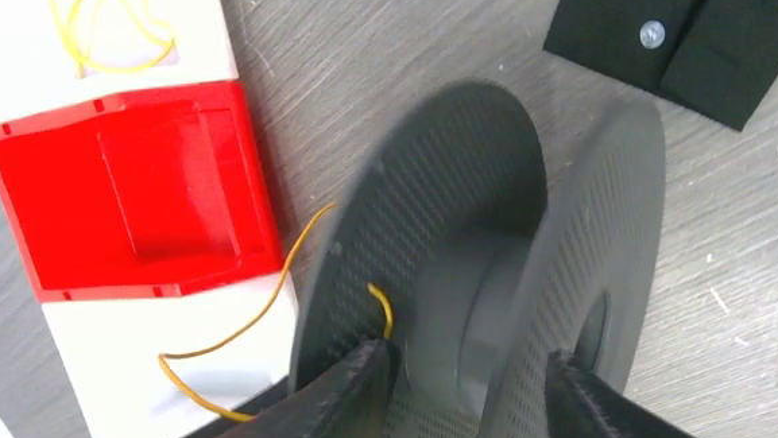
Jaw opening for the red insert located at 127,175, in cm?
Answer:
11.7 centimetres
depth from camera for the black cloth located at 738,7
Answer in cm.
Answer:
26.2 centimetres
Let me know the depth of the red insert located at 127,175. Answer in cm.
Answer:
44.5 centimetres
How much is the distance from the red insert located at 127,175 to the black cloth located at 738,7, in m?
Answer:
0.429 metres
